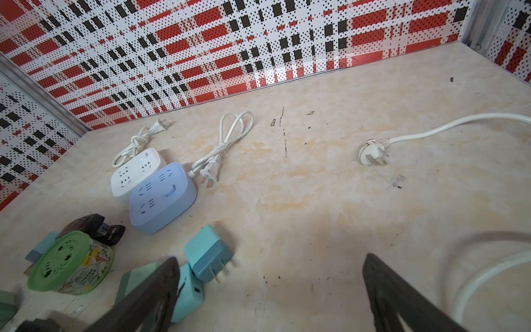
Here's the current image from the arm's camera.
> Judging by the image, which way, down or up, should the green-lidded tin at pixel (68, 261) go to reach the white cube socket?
Up.
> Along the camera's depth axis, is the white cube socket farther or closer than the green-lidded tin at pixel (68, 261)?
Farther.
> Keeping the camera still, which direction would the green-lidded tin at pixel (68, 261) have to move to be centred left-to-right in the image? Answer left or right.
Right.
